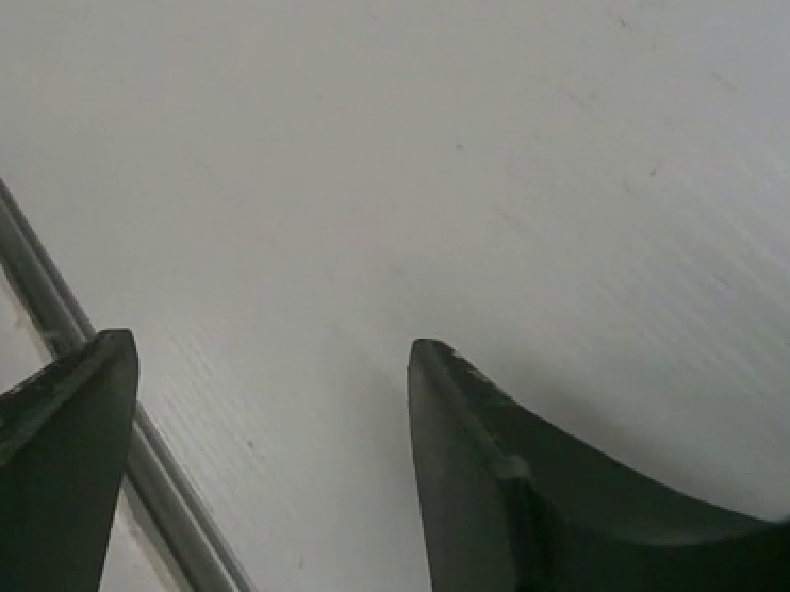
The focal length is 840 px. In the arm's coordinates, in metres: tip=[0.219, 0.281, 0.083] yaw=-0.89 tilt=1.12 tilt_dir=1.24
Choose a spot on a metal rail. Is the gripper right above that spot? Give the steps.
Metal rail: at (171, 512)
Going straight down, the gripper lands at: (488, 337)
Offset right in the picture ≈ -0.134 m
Offset up in the picture ≈ -0.074 m
Picture right, in the arm's axes = (cos(yaw), sin(yaw)) = (cos(-0.89), sin(-0.89)) = (0.629, -0.777)
Picture up, in the arm's axes = (-sin(yaw), cos(yaw)) = (0.777, 0.629)
Move = offset right × picture right + offset up × picture up = -0.134 × (0.629, -0.777) + (-0.074) × (0.777, 0.629) = (-0.142, 0.058) m
New position = tip + move = (0.219, 0.281) + (-0.142, 0.058) = (0.077, 0.339) m
Length of the move = √((-0.142)² + 0.058²) = 0.153 m
Lined up (within 0.02 m)? 0.153 ≥ 0.02, so no
